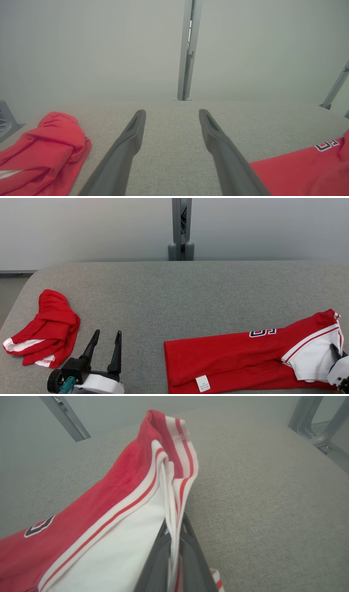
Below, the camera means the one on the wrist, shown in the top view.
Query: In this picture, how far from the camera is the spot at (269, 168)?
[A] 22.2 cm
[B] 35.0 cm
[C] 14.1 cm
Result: [A]
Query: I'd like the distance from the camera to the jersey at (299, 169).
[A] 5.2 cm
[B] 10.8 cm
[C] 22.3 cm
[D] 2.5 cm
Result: [C]
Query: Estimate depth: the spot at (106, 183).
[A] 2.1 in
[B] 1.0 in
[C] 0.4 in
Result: [A]
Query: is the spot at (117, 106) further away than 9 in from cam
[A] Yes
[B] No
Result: [A]
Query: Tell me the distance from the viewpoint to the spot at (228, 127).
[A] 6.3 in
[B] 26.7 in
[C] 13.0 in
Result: [C]
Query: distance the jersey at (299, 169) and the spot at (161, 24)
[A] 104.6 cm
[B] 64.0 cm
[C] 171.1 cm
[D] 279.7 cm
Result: [B]
